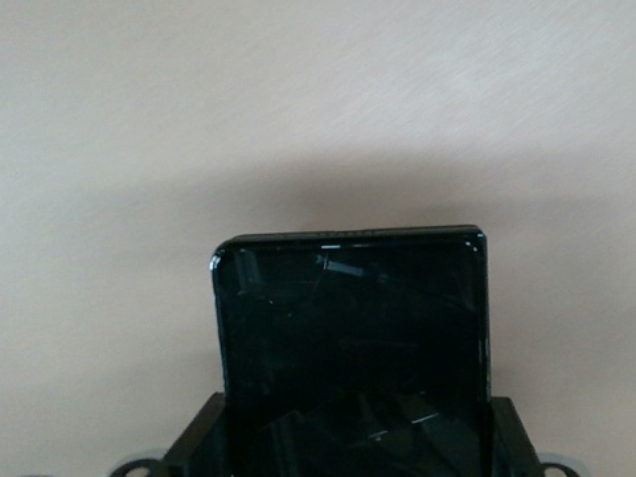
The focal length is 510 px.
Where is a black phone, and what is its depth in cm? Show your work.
Location: (353, 330)
Edges: (224, 386), (487, 378)
Span in pixels = √((487 − 224)² + (386 − 378)²) = 263 px
Real span ≈ 6.9 cm
Depth = focal length × real span / span in pixels = 510 × 6.9 / 263 = 13.4 cm
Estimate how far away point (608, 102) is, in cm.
17.9
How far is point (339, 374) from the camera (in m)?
0.13
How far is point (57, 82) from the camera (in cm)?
18.3
